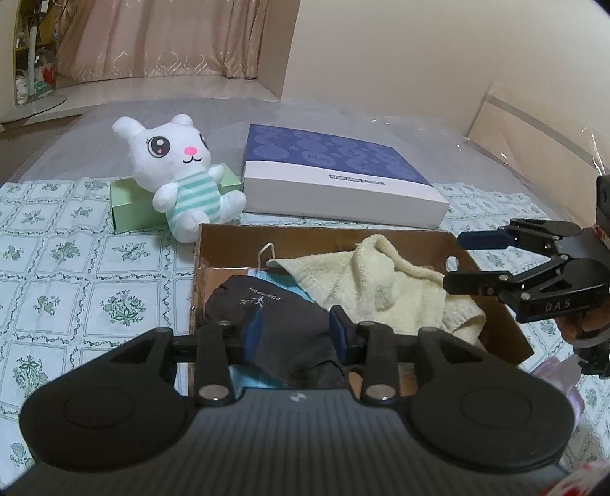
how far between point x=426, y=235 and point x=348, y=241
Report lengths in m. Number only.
0.116
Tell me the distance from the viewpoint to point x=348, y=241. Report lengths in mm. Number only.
331
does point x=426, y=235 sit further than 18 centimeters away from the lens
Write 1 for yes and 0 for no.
1
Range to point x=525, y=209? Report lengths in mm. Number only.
751
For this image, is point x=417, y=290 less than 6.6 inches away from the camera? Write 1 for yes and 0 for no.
0
